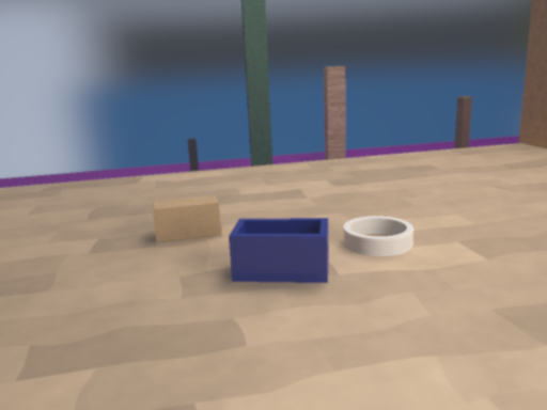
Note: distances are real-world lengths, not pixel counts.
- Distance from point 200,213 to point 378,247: 0.259 m
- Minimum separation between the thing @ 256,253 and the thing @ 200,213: 0.105 m
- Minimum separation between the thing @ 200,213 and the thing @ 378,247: 0.181 m
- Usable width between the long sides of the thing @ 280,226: 0.048 m
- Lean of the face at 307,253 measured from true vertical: 0°
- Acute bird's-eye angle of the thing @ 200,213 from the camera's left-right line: 13°
